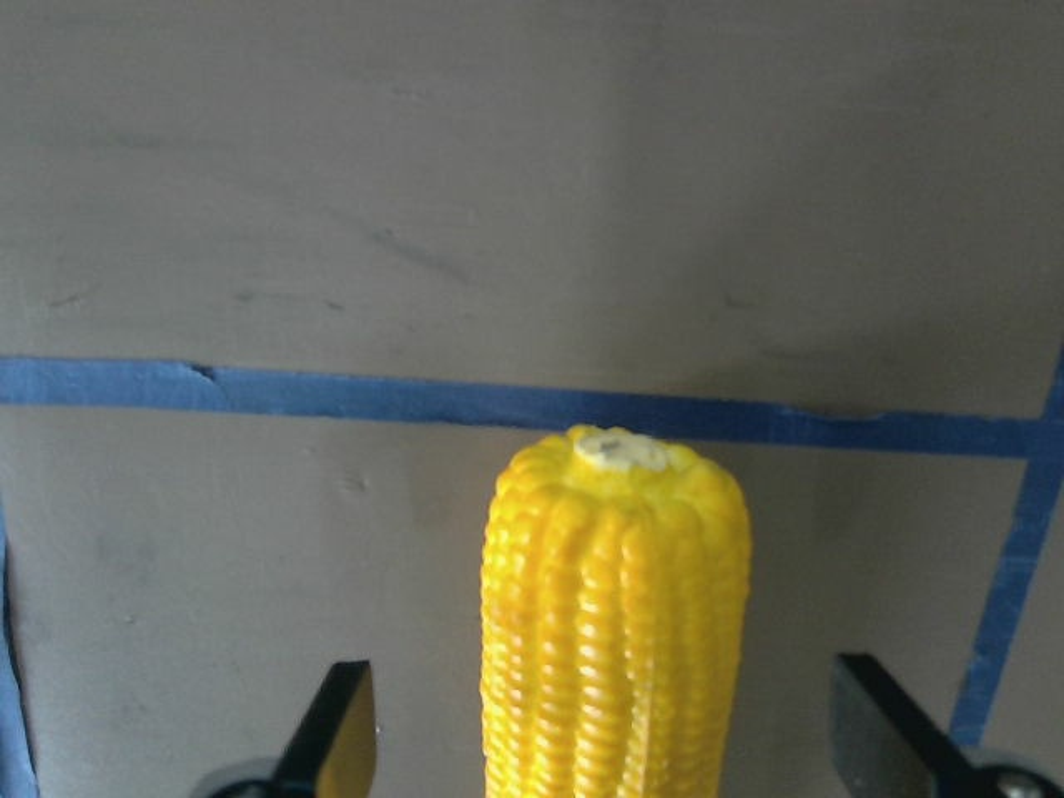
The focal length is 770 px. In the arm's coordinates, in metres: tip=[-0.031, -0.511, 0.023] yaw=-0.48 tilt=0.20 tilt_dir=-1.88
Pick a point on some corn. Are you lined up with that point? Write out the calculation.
Corn: at (615, 572)
Where the gripper would land: (595, 677)
Offset right in the image ≈ 0.001 m
Offset up in the image ≈ 0.035 m
Image right, in the arm's axes = (cos(yaw), sin(yaw)) = (cos(-0.48), sin(-0.48)) = (0.887, -0.462)
Image up, in the arm's axes = (-sin(yaw), cos(yaw)) = (0.462, 0.887)
Move = offset right * image right + offset up * image up = 0.001 * (0.887, -0.462) + 0.035 * (0.462, 0.887) = (0.017, 0.031) m
Target = tip + move = (-0.031, -0.511) + (0.017, 0.031) = (-0.014, -0.480) m
Length of the move = sqrt(0.017^2 + 0.031^2) = 0.035 m
Lined up (within 0.02 m)? 0.035 >= 0.02, so no
